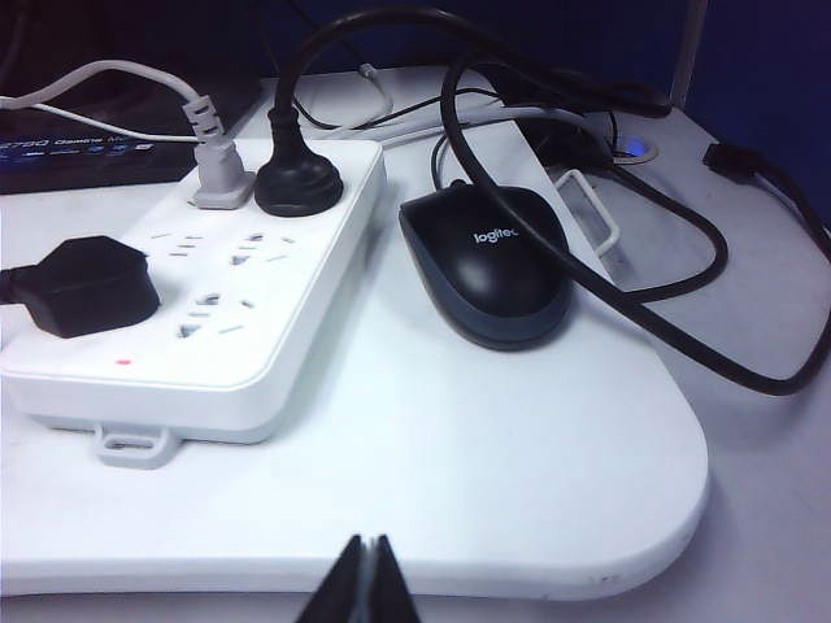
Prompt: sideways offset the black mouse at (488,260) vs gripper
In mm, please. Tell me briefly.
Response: Best guess: 30 mm right.

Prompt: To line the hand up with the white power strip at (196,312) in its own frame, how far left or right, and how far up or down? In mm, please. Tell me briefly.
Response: You'd move 68 mm left and 21 mm down.

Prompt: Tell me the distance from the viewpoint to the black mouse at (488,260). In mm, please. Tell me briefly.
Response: That's 213 mm.

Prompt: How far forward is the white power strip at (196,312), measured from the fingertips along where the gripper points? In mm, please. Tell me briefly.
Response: It's 102 mm.

